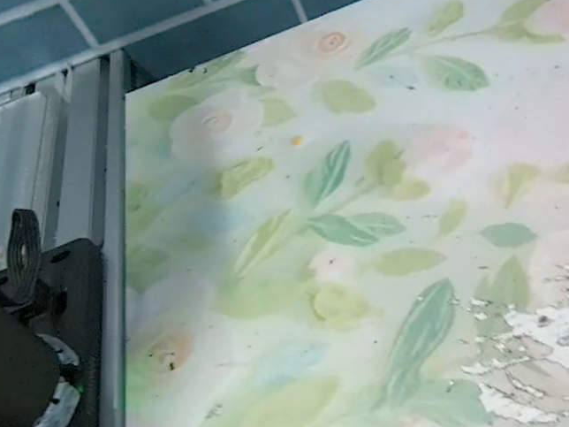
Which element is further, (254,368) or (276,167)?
(276,167)

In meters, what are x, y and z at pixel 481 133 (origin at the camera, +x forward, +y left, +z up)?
(0.333, -0.111, 0.043)

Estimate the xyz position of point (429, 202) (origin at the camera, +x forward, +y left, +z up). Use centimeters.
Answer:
(31.4, -7.7, 0.6)

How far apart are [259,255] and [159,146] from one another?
13.9cm

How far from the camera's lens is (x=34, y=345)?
0.982ft

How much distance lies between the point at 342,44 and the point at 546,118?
173 mm

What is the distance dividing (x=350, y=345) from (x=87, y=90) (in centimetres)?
33.3

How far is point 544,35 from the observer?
369mm

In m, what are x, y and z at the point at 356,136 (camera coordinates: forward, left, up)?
(0.376, -0.046, 0.042)

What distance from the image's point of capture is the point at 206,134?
438 millimetres

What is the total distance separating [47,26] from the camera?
0.547m

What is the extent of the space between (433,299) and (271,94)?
0.701ft

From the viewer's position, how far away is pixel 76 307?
0.354 meters

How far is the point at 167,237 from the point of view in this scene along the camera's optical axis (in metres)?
0.382

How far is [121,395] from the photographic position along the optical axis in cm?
31.5

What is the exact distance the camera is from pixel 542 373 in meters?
0.222

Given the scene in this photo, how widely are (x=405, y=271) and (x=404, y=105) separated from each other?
126mm

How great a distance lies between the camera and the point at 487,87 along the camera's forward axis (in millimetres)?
358

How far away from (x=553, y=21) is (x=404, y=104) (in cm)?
11.2
